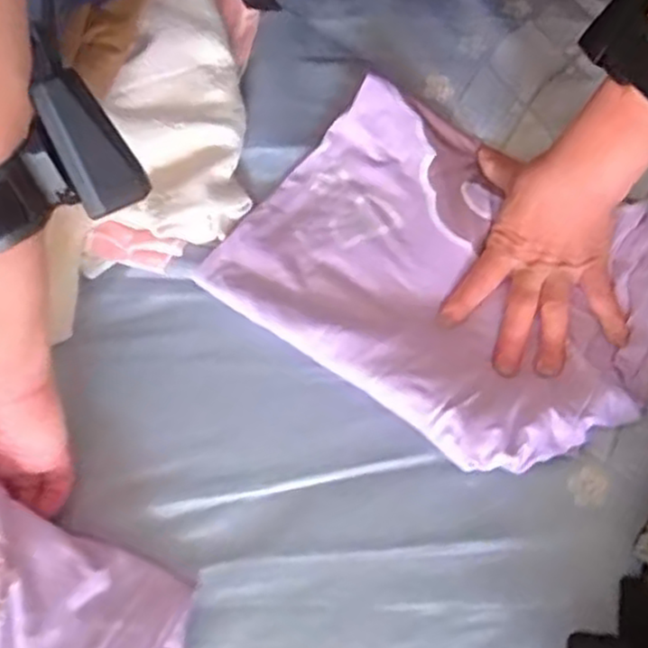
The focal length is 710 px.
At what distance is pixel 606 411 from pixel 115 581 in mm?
314

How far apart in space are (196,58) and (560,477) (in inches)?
15.83

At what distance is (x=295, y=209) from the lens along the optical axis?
0.527m

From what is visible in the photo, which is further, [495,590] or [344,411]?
[344,411]

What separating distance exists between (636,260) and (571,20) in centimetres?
23.4

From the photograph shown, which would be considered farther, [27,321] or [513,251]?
[513,251]

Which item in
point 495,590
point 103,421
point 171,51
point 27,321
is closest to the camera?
point 27,321

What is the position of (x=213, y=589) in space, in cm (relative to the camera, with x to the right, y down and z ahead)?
(-6.6, 16.0, 44.3)

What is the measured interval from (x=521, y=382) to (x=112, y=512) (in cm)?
27.4

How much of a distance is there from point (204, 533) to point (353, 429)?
114 millimetres

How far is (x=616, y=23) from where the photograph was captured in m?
0.411

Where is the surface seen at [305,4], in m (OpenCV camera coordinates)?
(-0.016, -0.276, 0.610)

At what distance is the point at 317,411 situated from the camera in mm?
488

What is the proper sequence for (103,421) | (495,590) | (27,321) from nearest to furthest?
(27,321)
(495,590)
(103,421)

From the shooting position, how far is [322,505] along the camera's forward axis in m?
0.462

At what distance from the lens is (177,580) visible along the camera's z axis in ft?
1.437

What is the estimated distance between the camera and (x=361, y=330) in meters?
0.470

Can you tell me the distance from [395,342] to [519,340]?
3.45 inches

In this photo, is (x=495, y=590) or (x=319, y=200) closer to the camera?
(x=495, y=590)

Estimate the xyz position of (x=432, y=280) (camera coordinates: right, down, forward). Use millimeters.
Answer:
(78, -31, 506)

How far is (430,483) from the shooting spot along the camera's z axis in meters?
0.465

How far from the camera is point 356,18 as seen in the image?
60.2 centimetres

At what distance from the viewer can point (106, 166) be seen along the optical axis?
13.97 inches
